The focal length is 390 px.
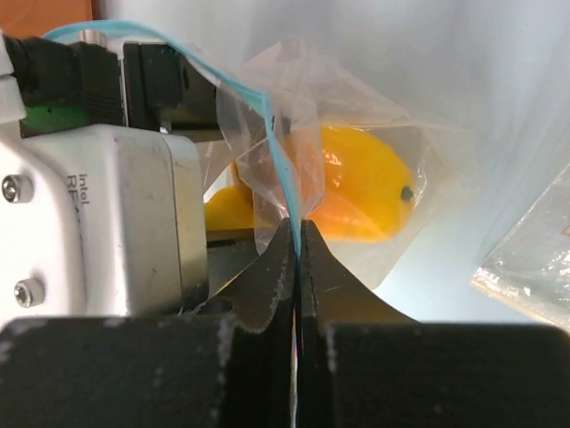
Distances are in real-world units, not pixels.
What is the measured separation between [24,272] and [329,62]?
0.200 metres

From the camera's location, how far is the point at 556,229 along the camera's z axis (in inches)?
7.22

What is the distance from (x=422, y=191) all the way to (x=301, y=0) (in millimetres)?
138

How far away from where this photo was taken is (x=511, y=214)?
7.77 inches

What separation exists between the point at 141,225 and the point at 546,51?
190 millimetres

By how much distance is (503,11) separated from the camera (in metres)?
0.185

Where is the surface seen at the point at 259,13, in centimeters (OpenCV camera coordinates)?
(-1.8, -13.4, 26.2)

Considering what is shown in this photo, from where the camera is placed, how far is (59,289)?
0.096 metres

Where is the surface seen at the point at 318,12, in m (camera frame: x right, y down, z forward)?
(0.019, -0.123, 0.240)

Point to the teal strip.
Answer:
[264, 111]

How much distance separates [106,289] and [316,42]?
0.670 ft

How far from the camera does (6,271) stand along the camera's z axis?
0.104m

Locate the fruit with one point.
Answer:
[363, 192]

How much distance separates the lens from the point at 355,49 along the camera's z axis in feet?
0.758

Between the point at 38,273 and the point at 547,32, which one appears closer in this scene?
the point at 38,273

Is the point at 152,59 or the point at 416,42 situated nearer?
the point at 152,59

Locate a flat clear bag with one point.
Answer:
(564, 273)

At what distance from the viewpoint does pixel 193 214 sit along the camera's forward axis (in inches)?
4.29

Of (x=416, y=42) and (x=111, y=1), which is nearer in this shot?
(x=416, y=42)

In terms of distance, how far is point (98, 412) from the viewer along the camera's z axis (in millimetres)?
35
